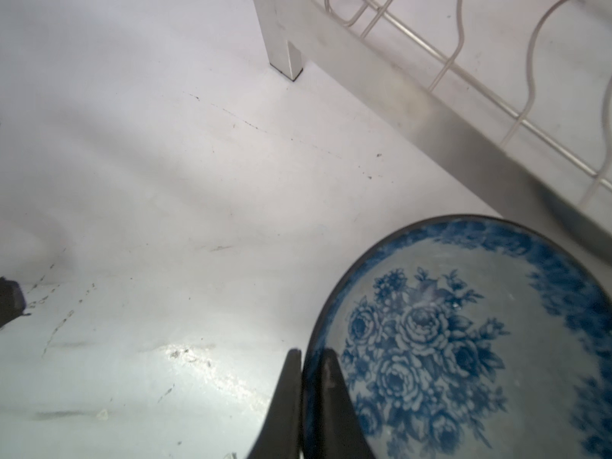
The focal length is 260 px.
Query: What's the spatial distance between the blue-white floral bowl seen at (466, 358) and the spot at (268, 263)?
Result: Roughly 4.3 inches in a straight line.
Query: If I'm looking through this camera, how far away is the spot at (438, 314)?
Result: Estimated at 4.9 inches.
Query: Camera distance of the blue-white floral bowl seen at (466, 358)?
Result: Around 4.9 inches.
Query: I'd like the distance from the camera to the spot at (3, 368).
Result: Approximately 6.1 inches.
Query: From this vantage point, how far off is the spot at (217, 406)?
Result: 5.8 inches from the camera.
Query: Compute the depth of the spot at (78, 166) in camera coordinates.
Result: Around 6.4 inches.
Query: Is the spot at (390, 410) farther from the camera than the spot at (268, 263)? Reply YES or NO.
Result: NO.
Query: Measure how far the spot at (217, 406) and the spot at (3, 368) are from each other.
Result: 5.1 inches
